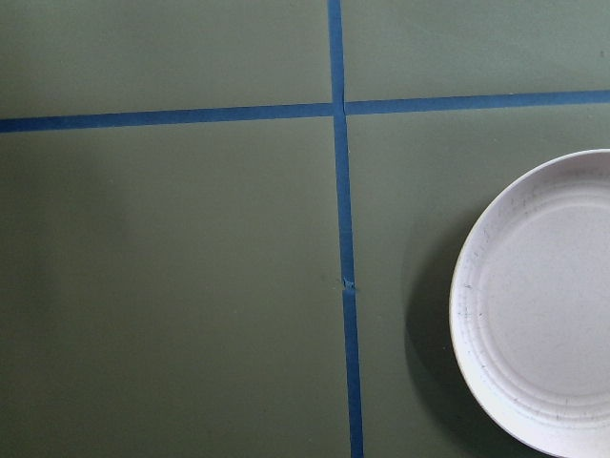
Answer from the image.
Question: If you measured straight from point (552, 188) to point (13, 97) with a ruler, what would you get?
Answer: 41.1cm

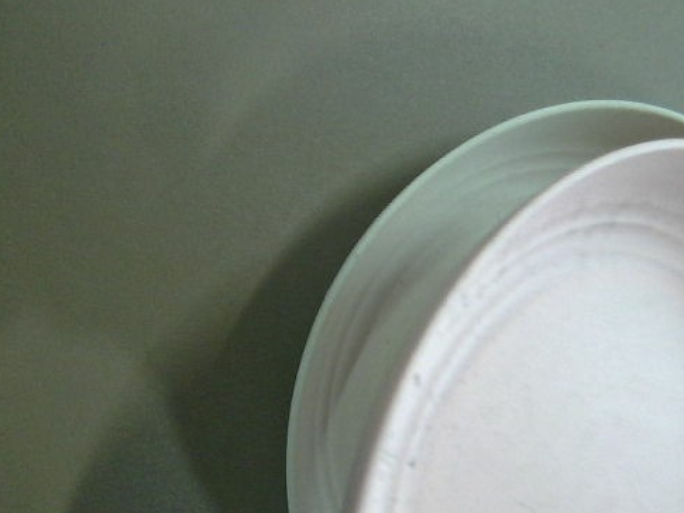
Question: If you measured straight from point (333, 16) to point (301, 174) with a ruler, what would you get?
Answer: 5.2cm

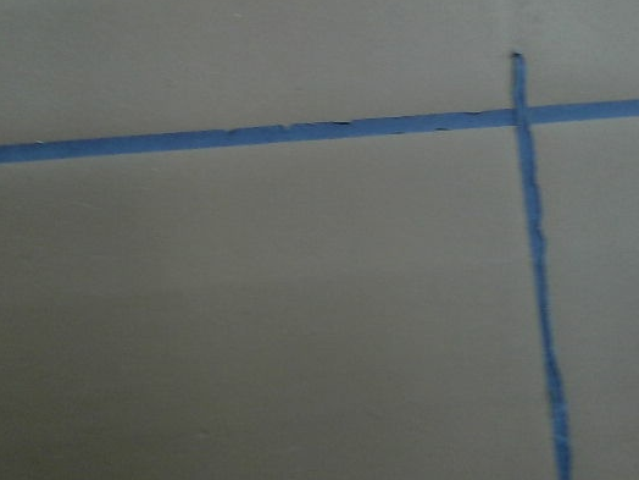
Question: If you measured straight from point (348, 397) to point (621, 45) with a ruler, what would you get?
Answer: 25.1cm

